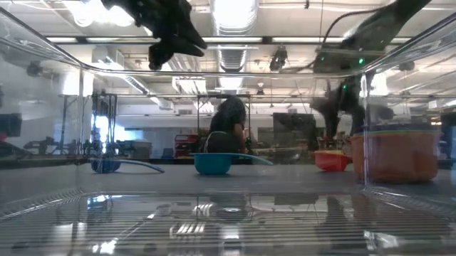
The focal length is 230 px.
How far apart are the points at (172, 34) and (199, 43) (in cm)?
7.2
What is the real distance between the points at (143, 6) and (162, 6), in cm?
3.4
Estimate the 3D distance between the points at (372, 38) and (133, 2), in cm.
48.6
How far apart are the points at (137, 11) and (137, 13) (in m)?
0.004
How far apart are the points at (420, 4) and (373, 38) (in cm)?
10.0
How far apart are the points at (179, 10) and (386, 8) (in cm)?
42.3
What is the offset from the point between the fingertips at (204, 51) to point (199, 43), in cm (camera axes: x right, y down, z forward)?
-0.7, -1.1, -1.7
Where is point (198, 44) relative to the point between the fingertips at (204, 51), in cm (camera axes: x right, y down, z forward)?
-0.9, -0.8, -1.8
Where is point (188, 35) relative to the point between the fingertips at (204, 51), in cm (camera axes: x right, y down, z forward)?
-2.7, -2.1, -3.1
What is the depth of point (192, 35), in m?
0.454
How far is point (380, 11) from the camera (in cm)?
48.1
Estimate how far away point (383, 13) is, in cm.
47.7
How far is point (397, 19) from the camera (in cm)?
46.5
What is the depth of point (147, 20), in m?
0.449
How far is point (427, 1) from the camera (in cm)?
46.1
